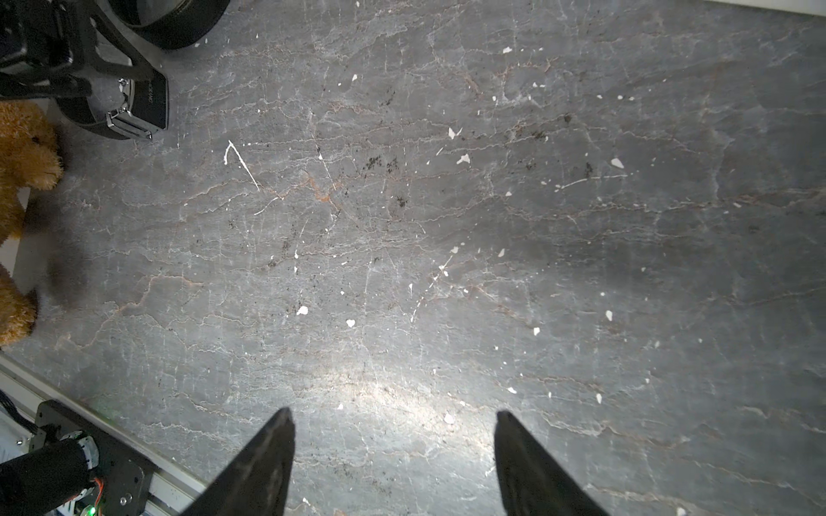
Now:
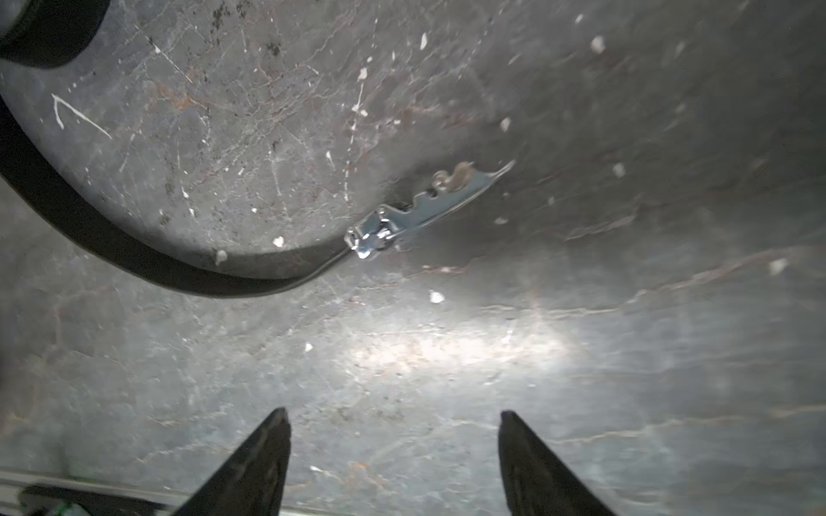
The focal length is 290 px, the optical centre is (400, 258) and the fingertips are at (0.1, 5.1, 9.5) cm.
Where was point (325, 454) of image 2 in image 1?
[318, 493]
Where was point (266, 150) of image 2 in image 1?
[368, 259]
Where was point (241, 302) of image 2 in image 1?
[303, 350]
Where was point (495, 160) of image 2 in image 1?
[522, 349]
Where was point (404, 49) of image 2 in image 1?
[487, 251]
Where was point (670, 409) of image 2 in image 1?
out of view
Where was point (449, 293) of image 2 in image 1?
[459, 420]
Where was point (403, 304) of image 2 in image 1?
[423, 411]
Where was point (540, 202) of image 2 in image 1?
[542, 392]
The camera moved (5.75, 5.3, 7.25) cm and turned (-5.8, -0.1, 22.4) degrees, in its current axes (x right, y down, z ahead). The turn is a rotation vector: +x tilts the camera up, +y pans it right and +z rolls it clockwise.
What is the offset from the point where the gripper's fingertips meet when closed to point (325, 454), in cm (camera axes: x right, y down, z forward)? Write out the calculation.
Match in image 1: (318, 493)
Lens distortion: small, but non-square pixels can throw off triangulation
Depth by eye ≈ 21.3 cm
Right of the camera ≈ -5.5 cm
Down from the camera ≈ 13.5 cm
Offset = (right, down, depth) − fingertips = (-5.5, 13.5, 21.3) − (0.1, 5.1, 9.5) = (-5.6, 8.4, 11.8) cm
Between the fingers? no
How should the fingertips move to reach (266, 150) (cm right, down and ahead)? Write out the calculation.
Match in image 1: (368, 259)
Lens distortion: small
Corrected for the turn = (368, 259) rotated by (5.8, 0.1, -22.4) degrees = (366, 242)
Shift in x = 366 − 266 = 100 px
Pixels from centre = 366 − 400 = -34 px
Depth = (focal length × move right − pixels from centre × move ahead) ÷ shift = (290 × 5.75 − (-34) × 7.25) ÷ 100 = (1667.5 − (-246.5)) ÷ 100 = 1914 ÷ 100 = 19.1 cm
Right of the camera ≈ -8.9 cm
Down from the camera ≈ -6.7 cm
Offset = (right, down, depth) − fingertips = (-8.9, -6.7, 19.1) − (0.1, 5.1, 9.5) = (-9.0, -11.8, 9.6) cm
Between the fingers? no
